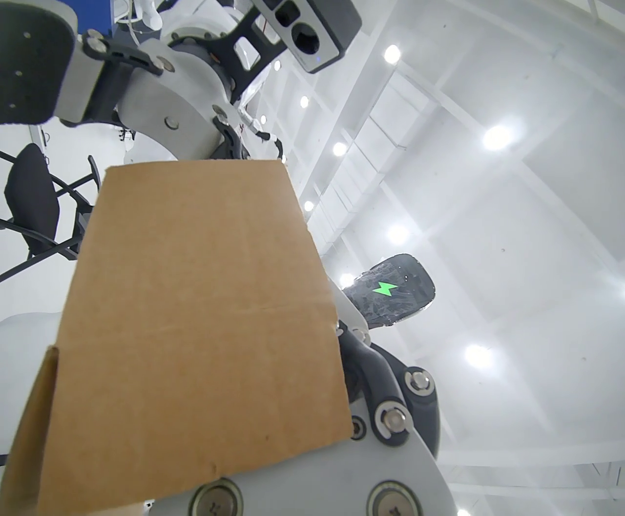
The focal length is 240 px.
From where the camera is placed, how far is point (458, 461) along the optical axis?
502.8cm

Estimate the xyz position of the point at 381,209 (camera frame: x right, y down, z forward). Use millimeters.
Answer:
(2001, -1425, 6069)

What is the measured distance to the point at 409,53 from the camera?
4719mm

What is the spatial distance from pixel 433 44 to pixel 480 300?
523.6cm

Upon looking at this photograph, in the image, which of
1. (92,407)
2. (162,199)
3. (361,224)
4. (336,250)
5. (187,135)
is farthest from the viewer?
(336,250)

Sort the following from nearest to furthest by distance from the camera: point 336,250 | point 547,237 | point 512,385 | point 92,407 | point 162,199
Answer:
1. point 92,407
2. point 162,199
3. point 547,237
4. point 512,385
5. point 336,250

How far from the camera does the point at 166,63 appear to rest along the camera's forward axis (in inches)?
5.06

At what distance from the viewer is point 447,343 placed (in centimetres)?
508.1

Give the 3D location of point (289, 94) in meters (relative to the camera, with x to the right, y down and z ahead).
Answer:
(-0.447, -5.043, 6.743)

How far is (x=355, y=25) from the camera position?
4.89 inches

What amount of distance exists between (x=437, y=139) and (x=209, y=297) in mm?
6090

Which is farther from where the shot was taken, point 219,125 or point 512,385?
point 512,385

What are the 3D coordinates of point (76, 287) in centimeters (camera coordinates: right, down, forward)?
(-6.4, 0.6, 6.2)

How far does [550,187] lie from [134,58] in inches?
222.33

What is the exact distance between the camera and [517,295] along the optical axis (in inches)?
160.63

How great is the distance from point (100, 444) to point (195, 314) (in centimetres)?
3.3

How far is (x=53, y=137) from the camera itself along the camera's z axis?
2.59 meters

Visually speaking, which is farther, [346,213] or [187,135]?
[346,213]

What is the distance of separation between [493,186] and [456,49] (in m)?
2.74

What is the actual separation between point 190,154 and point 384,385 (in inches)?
6.72

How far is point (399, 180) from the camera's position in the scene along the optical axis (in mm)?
5551

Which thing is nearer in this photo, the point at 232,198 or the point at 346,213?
the point at 232,198

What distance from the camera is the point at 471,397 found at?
4.77m
